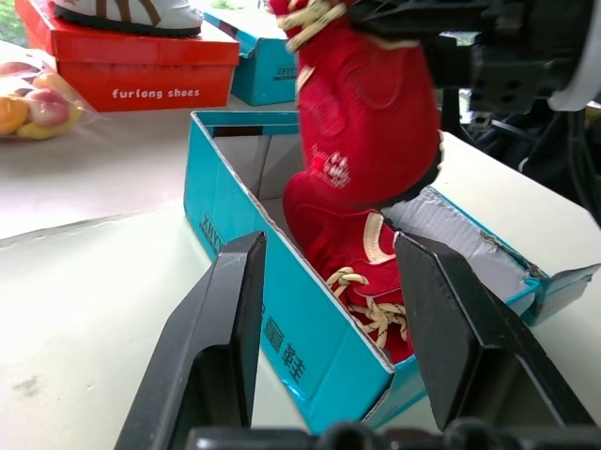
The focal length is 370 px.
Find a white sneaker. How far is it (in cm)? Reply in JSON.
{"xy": [131, 14], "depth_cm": 38.7}
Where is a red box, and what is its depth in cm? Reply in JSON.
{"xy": [142, 71], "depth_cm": 41.2}
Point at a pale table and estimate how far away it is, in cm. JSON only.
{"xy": [84, 309], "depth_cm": 21.9}
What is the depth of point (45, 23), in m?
0.347
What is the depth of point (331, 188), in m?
0.178
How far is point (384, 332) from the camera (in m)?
0.206
